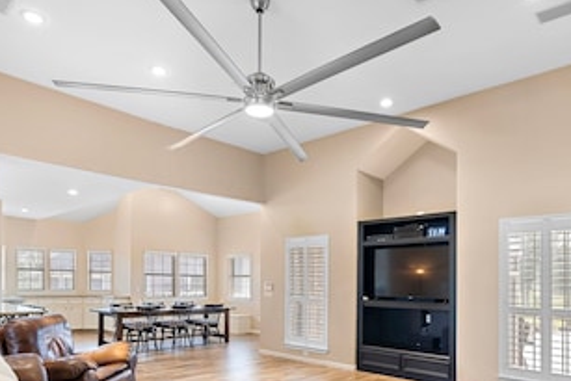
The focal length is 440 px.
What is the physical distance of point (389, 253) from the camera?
5.94 m

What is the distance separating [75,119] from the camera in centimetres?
575

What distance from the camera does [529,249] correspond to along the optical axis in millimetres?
4542

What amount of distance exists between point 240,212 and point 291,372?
576 centimetres

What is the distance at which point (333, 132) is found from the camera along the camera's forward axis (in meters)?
6.76

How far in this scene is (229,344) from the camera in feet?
27.6

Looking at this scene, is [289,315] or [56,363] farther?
[289,315]

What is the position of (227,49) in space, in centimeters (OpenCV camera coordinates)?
(-54, -126, 450)

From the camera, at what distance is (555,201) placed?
448 centimetres

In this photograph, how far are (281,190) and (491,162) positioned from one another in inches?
134

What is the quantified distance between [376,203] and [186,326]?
4788mm

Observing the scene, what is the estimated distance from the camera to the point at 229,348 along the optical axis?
7.92 metres

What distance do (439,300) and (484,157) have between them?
1.74 m

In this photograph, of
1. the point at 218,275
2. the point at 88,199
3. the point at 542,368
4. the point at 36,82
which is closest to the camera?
the point at 542,368

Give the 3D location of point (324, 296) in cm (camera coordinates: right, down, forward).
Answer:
(59, 164, 647)

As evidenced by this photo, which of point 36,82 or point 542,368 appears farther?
point 36,82

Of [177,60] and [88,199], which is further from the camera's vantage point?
[88,199]

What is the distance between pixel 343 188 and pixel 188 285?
19.9 feet

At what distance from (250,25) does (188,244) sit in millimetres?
7784

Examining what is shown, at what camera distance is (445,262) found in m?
5.35

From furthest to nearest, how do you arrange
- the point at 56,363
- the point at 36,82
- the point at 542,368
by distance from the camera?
the point at 36,82 > the point at 542,368 > the point at 56,363

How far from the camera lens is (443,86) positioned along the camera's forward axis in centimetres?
520

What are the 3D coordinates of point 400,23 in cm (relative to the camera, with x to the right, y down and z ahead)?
(97, -133, 401)
